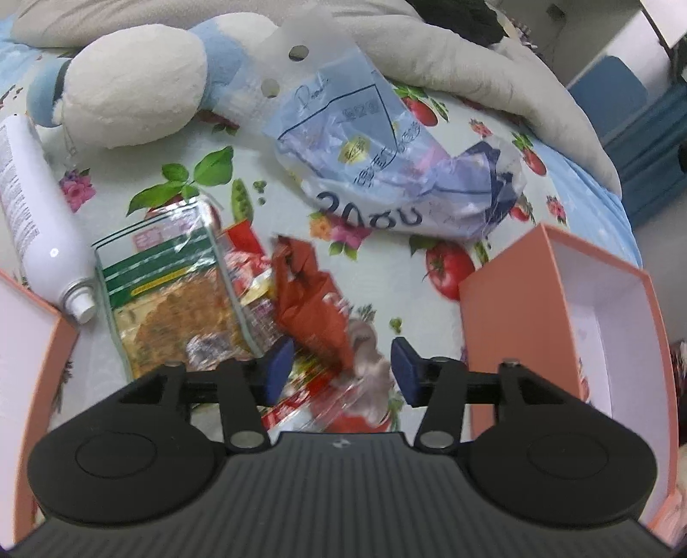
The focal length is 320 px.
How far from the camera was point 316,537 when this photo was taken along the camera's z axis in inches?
1.41

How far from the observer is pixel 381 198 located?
0.828ft

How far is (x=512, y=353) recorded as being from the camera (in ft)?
0.737

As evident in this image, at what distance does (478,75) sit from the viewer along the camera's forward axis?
0.439m

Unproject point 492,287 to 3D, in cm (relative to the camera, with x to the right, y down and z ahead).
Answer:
(13.2, 1.5, 26.3)

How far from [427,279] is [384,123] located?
159 millimetres

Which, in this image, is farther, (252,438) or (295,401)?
(295,401)

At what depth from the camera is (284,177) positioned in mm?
286

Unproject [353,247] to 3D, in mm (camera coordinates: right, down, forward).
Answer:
(9, -20, 283)

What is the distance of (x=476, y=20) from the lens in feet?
1.526

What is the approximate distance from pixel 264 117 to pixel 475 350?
0.934 ft

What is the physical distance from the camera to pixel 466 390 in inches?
3.22

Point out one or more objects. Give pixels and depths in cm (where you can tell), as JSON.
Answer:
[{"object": "large blue-and-white plastic bag", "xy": [386, 172], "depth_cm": 29.3}, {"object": "crumpled red packet", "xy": [314, 301], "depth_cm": 21.8}, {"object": "plush toy", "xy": [133, 86], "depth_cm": 16.6}, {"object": "green-and-clear packet", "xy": [172, 296]}, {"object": "orange lid", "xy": [52, 365]}, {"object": "white bottle", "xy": [39, 215]}]

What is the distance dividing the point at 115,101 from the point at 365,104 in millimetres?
225

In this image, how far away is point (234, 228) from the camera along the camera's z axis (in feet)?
0.790

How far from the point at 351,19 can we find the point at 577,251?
1.315 feet

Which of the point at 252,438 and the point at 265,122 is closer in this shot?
the point at 252,438

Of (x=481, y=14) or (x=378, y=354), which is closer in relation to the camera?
(x=378, y=354)
